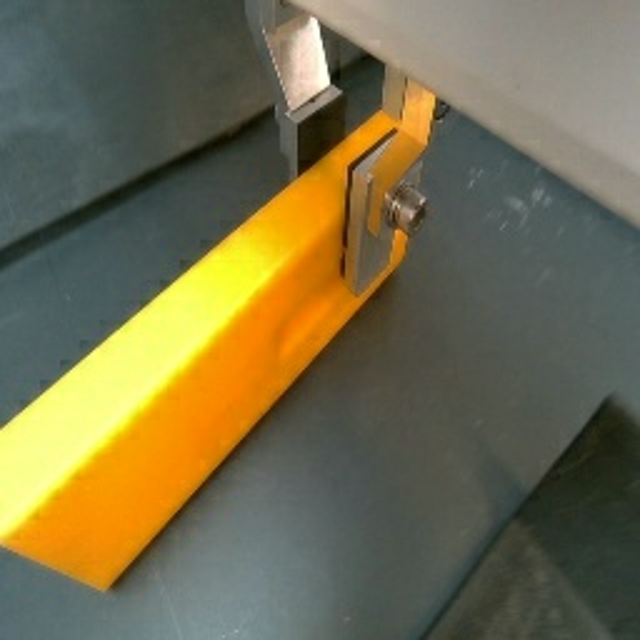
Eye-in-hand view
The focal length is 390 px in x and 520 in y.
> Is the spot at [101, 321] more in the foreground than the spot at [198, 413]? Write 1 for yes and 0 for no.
0
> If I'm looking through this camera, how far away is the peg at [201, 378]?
I'd estimate 109 mm.
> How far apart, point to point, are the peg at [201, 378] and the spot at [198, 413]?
approx 12 mm
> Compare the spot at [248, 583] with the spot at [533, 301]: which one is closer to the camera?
That's the spot at [248, 583].
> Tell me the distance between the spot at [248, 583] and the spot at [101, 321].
My estimate is 111 mm.
